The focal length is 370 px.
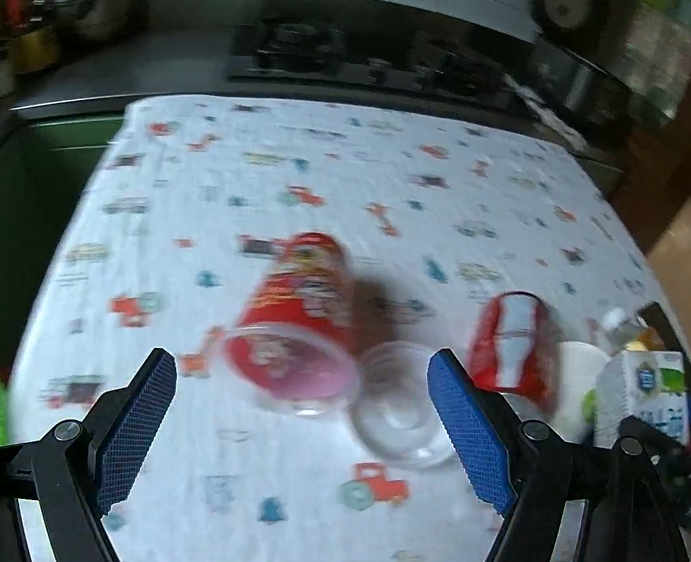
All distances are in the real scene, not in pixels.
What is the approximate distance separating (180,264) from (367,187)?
22.5cm

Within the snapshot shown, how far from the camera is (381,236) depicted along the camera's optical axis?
37.0 cm

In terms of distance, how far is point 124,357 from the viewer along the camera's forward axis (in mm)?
239

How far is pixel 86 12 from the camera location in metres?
0.544

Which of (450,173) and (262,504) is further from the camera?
(450,173)

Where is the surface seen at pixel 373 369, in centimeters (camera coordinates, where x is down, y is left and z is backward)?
(6.3, -2.1, -26.4)

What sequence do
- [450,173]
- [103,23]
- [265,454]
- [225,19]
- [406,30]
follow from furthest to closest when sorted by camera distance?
1. [406,30]
2. [225,19]
3. [103,23]
4. [450,173]
5. [265,454]

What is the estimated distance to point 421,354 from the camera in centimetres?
28.3

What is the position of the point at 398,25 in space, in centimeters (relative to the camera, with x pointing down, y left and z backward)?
(-76.9, -18.4, -94.4)

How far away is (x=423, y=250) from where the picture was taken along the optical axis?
369 mm

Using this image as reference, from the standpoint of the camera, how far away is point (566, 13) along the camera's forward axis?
0.770 meters

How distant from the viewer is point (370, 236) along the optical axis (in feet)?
1.206

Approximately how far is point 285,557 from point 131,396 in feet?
0.575

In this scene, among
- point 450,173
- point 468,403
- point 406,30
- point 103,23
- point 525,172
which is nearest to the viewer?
point 468,403

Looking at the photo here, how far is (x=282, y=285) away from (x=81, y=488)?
0.178m

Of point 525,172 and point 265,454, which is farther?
point 525,172

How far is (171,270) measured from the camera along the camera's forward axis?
296 mm

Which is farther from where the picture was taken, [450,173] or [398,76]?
[398,76]

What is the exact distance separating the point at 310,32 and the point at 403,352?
753 millimetres

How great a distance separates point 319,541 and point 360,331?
6.42 inches

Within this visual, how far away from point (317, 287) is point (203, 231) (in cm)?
16.2

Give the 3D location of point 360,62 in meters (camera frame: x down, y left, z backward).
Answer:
(-0.480, -0.045, -0.730)

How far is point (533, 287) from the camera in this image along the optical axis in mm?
368
